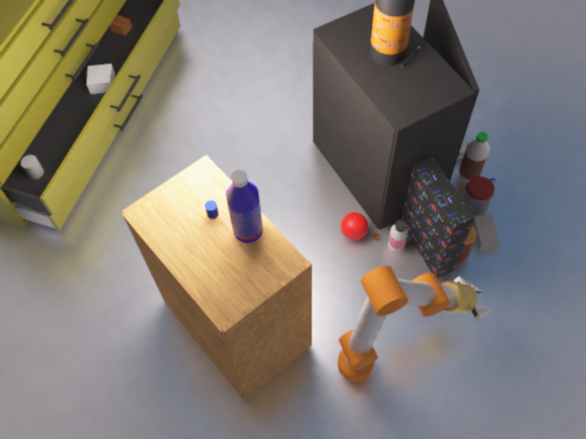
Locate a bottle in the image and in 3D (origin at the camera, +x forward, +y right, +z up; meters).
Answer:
[398,236], at (1.797, 0.288, -0.046)

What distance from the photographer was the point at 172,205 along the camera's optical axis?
1.403m

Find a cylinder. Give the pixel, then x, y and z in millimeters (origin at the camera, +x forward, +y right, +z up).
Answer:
(211, 209), at (1353, -166, 20)

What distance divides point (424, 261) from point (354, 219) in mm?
227

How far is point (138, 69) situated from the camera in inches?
81.69

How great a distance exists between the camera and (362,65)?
1.610 m

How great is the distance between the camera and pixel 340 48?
1640 millimetres

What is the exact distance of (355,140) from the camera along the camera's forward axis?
174.8 cm

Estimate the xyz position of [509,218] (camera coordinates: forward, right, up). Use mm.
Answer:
(1911, 626, 4)

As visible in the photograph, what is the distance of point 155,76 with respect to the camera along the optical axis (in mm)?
2225

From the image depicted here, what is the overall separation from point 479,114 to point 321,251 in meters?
0.708

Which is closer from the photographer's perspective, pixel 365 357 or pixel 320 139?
pixel 365 357

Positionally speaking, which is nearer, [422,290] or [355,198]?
[422,290]

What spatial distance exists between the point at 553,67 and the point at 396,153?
943 millimetres

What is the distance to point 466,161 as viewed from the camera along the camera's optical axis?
1.909m

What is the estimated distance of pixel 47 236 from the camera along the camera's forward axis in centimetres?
191.8

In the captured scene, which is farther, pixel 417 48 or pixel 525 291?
pixel 525 291

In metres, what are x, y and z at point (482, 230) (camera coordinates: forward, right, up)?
(1.857, 0.534, -0.030)

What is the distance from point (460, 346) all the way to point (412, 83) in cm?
68.7
